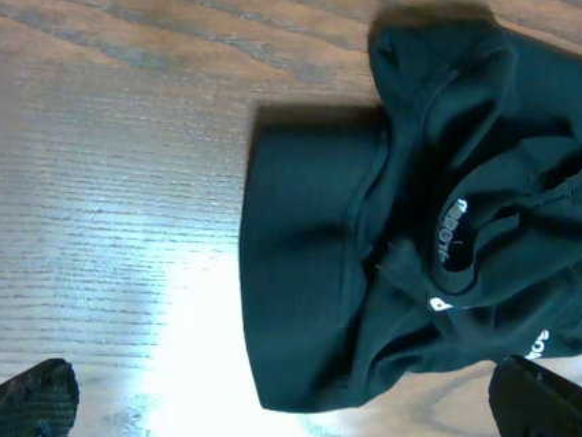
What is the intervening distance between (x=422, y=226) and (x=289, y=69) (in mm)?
111

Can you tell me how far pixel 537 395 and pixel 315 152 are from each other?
17.7 cm

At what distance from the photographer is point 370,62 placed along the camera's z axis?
0.240 metres

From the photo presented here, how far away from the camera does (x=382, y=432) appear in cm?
32.7

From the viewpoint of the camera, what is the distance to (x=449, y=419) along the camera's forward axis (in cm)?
33.8

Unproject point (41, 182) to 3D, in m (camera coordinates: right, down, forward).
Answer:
(-0.129, -0.018, 0.226)

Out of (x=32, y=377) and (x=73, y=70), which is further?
(x=73, y=70)

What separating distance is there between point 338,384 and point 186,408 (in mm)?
100

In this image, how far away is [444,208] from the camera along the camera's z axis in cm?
23.6

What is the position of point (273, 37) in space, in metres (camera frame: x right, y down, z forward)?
(-0.009, -0.093, 0.229)

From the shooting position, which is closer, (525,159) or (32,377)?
(32,377)

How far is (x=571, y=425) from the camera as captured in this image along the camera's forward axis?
0.229 feet

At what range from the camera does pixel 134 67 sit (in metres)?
0.219

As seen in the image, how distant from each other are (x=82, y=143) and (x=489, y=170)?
8.43 inches

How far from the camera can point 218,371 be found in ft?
0.927

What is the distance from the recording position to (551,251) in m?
0.255

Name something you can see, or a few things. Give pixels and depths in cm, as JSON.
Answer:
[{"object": "garment", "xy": [462, 211], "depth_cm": 24.1}]

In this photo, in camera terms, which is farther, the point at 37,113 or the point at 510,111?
the point at 510,111
